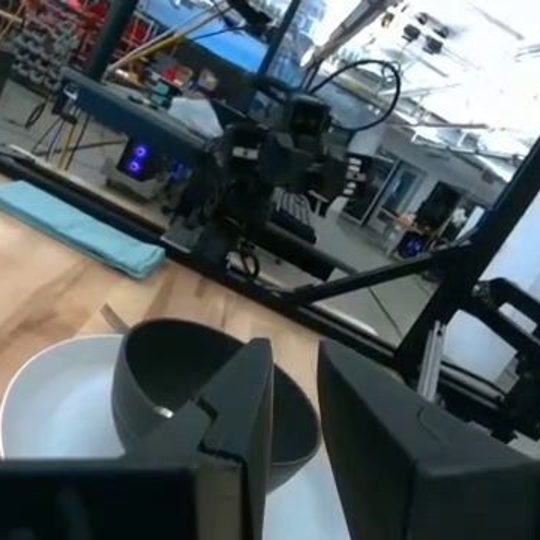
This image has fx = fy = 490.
(1) In the approach direction, what's the distance between the fingertips and the plate at pixel (x=56, y=422) in m? Return JSON.
Solution: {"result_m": 0.139}
(2) Find the gripper displacement, left-right and up-down in the camera view, that aligns it with the plate at pixel (x=56, y=422). (Unit: m) Return JSON. Count right and up as positive.
Solution: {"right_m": -0.125, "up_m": -0.121}
